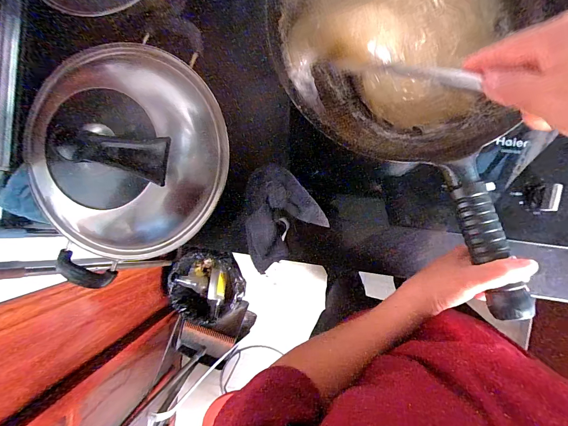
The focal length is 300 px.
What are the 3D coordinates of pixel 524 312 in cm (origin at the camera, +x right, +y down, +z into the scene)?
(22.9, 9.4, 28.6)

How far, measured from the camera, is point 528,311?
0.288 metres

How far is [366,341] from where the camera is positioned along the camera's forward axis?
12.20 inches

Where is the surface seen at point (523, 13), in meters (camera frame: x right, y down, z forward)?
(0.281, -0.235, 0.355)

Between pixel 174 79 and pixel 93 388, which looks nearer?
pixel 174 79

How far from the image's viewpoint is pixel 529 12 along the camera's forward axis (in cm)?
35.1

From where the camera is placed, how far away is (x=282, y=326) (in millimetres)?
1432

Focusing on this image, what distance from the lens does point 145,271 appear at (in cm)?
110.3

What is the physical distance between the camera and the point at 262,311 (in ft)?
4.552

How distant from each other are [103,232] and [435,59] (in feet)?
1.735

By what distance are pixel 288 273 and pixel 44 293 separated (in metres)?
0.898

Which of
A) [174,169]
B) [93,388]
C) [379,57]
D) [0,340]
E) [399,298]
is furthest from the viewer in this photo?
[93,388]

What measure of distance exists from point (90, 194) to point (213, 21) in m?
0.301

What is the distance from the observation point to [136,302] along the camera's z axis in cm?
108.4

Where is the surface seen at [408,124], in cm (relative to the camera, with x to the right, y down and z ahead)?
(16.6, -11.8, 40.2)

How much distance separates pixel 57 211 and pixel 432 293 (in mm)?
500

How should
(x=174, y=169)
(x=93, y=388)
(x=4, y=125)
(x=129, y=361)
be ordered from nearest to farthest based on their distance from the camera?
(x=174, y=169)
(x=4, y=125)
(x=93, y=388)
(x=129, y=361)

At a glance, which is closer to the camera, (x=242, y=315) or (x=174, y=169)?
(x=174, y=169)

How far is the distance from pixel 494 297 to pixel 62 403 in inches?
35.38

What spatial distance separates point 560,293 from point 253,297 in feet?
3.539

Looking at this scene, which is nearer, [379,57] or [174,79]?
[379,57]

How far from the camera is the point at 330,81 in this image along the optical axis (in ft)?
1.351

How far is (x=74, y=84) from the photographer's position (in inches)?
17.57
